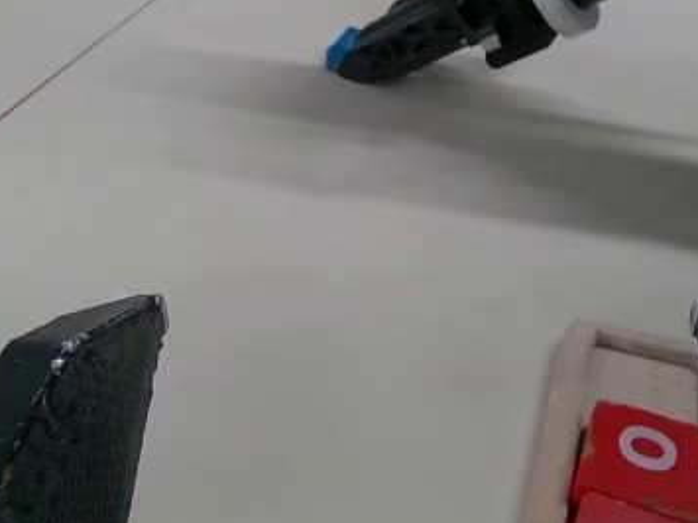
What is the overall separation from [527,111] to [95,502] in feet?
1.025

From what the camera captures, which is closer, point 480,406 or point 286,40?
point 480,406

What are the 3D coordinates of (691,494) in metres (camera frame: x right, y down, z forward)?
(0.084, 0.057, 0.185)

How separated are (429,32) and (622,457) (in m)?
0.213

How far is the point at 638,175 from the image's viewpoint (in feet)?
1.039

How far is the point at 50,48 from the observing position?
0.392 meters

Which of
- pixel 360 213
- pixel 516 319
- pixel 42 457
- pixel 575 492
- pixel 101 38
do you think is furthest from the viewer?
pixel 101 38

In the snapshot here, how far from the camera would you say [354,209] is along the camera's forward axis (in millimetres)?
291

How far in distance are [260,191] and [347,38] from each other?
0.115m

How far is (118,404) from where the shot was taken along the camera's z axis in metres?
0.086

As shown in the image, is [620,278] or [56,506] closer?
[56,506]

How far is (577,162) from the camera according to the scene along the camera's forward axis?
32.3 cm

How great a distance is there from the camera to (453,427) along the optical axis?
21.2 centimetres

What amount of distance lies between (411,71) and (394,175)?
7.7 centimetres

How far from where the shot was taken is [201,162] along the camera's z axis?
31.3 centimetres

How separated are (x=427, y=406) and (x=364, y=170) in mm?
123

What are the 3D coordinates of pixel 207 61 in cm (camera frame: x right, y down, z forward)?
(-6.9, -9.9, 38.4)

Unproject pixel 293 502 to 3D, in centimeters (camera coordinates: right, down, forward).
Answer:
(-1.3, 6.0, 19.2)

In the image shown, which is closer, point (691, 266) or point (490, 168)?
point (691, 266)

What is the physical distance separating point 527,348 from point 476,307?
0.074 ft

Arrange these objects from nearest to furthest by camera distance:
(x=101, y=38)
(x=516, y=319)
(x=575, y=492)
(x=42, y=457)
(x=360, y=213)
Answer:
(x=42, y=457) → (x=575, y=492) → (x=516, y=319) → (x=360, y=213) → (x=101, y=38)

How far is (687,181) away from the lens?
0.314 metres

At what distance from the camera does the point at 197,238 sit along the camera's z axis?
0.899 feet
